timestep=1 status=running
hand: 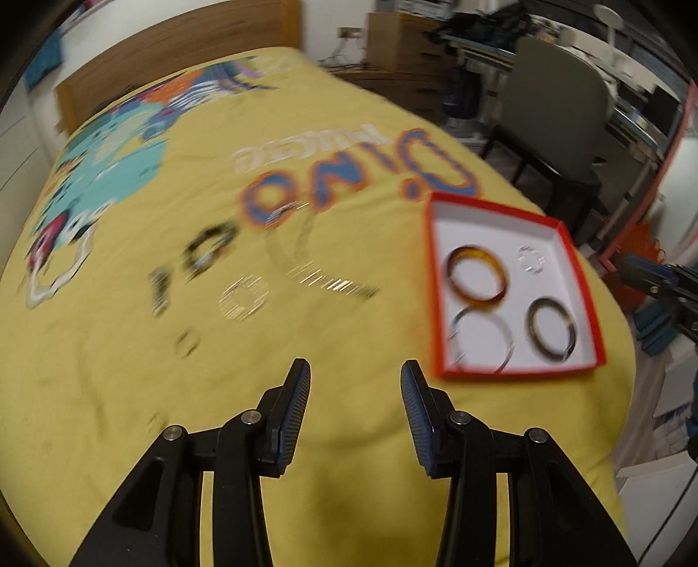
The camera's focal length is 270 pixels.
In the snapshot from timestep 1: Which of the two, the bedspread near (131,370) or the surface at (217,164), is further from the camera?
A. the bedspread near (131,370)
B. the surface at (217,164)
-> B
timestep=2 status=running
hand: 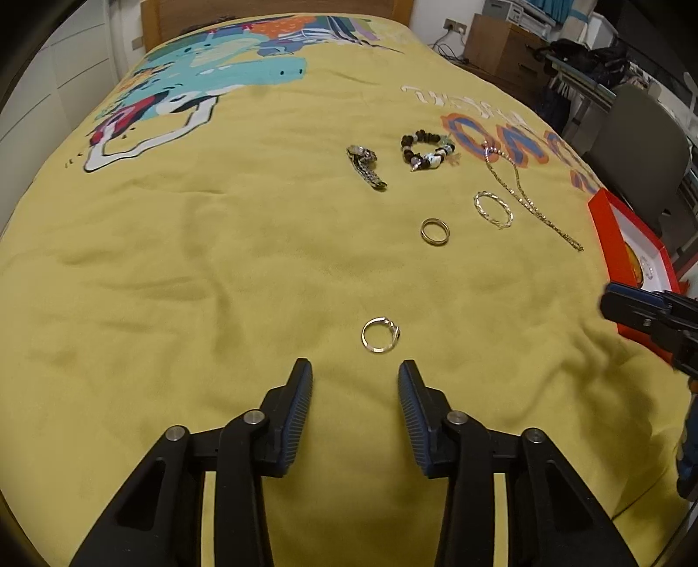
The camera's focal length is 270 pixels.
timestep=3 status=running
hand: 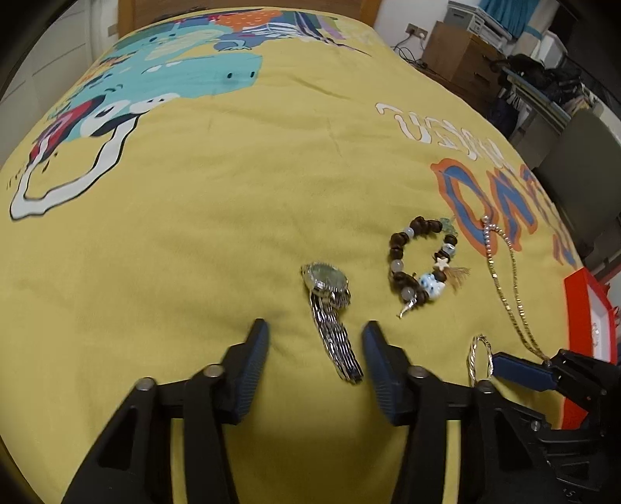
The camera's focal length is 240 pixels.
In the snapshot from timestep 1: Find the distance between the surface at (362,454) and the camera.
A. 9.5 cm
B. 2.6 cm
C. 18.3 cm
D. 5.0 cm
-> C
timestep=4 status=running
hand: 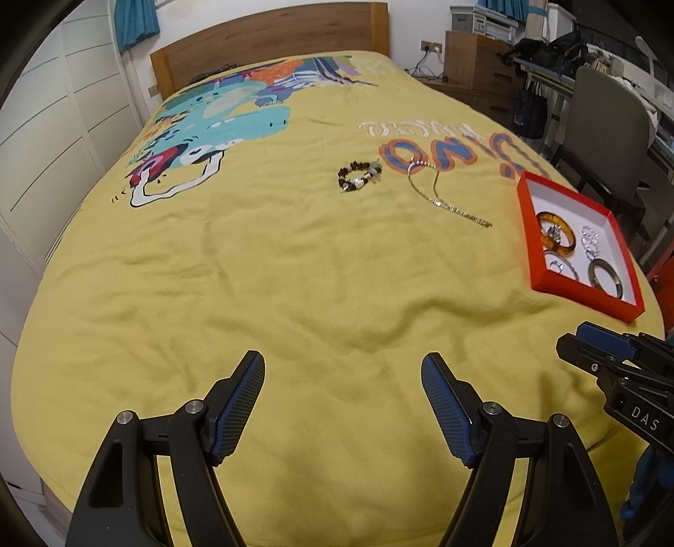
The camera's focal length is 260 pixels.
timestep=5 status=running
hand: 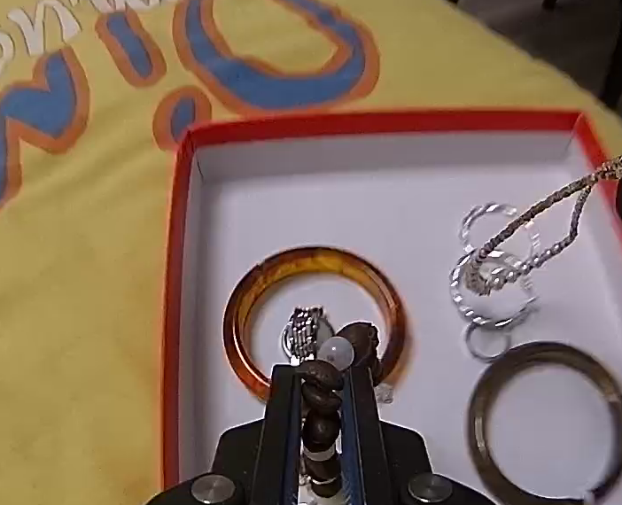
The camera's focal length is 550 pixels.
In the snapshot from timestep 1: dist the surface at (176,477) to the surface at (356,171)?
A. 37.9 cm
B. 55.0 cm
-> A
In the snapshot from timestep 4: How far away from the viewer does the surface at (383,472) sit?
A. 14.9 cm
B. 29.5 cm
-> A
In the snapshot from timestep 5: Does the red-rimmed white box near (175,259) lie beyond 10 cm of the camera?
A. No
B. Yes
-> B
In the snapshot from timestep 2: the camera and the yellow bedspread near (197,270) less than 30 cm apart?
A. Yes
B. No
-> A
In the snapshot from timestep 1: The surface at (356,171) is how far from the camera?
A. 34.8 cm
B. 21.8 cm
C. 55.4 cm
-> A
